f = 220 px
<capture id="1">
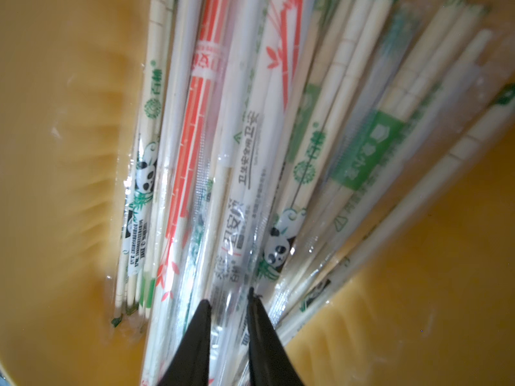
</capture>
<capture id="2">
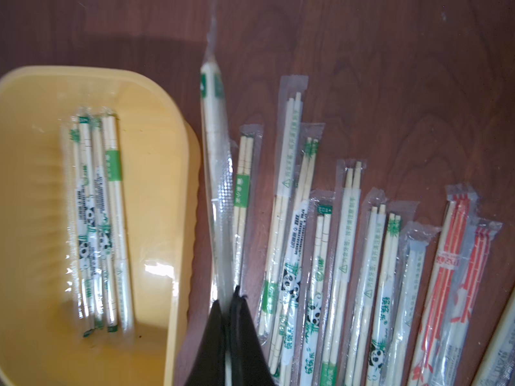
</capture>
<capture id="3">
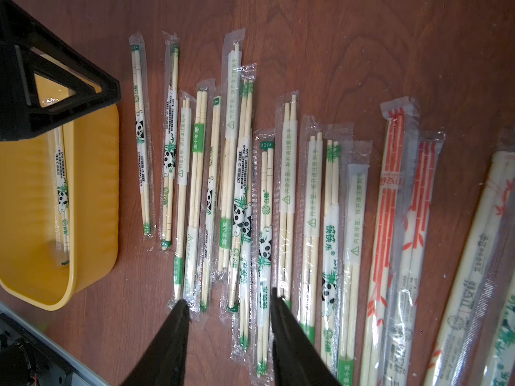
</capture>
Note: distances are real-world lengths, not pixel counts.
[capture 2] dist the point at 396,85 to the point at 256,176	127 mm.
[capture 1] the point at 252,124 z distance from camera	73 mm.
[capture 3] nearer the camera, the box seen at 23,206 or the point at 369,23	The point at 369,23.
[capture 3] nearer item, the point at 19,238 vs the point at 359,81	The point at 359,81.
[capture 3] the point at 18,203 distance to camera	254 mm.
